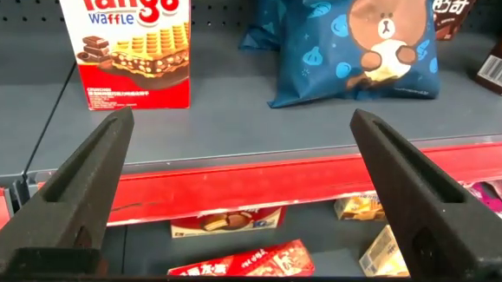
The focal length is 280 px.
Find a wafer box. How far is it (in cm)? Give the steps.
Position in the image: (133, 40)
Opposite edges: (71, 40), (189, 40)
Size in the image = 189 - 71 = 118 px
Physical size ≈ 9.6 cm
Distance = focal length × physical size / size in the image = 280 × 9.6 / 118 = 22.8 cm
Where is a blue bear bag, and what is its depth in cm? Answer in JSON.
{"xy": [364, 40], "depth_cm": 26.2}
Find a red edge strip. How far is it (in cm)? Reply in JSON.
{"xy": [251, 182], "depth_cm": 23.5}
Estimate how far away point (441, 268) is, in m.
0.07
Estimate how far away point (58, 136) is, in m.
0.24
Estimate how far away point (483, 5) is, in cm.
53.0
